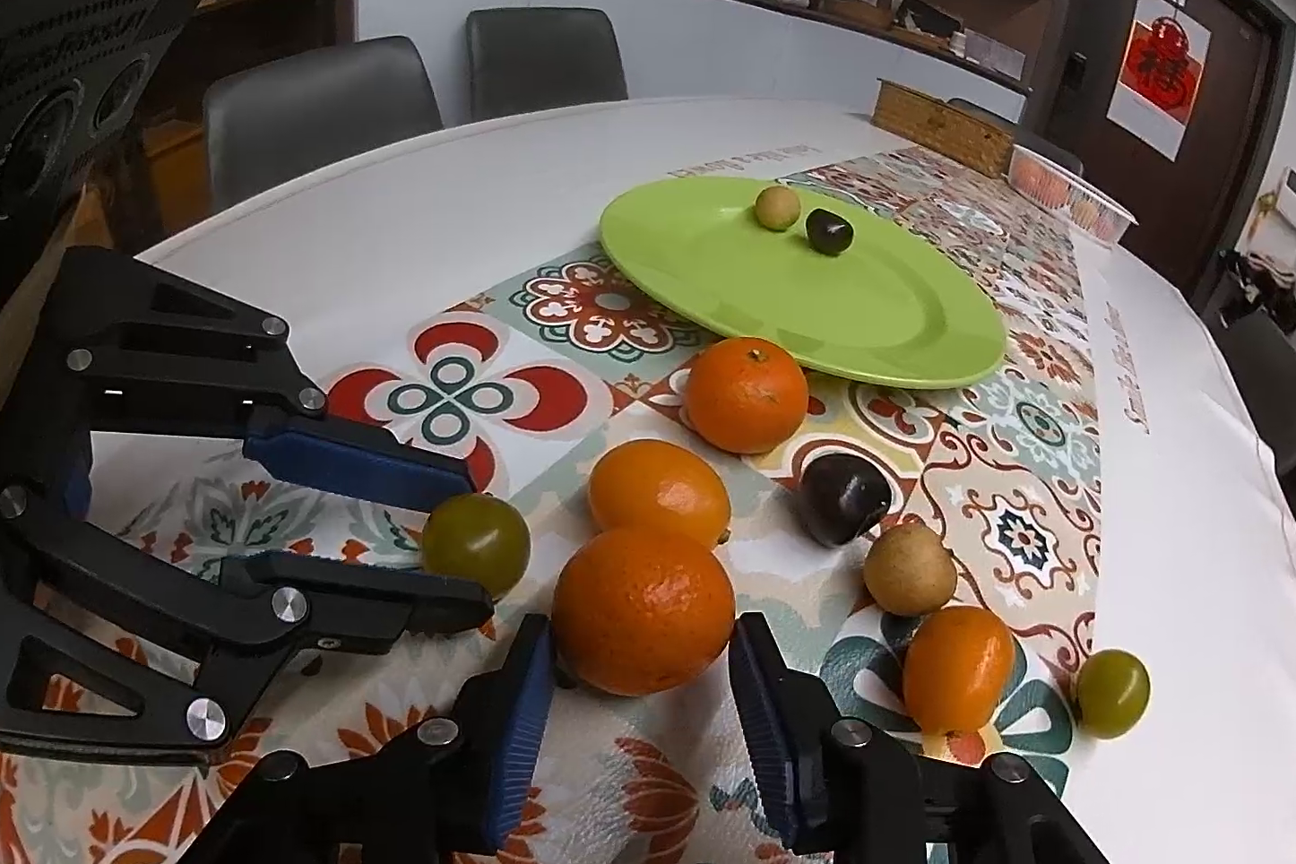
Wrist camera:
The span of the small orange fruit @ (643, 612) from edge to edge is four centimetres.
Comparing how far the small orange fruit @ (643, 612) and the round green plate @ (892, 313) are from the camera, the farther is the round green plate.
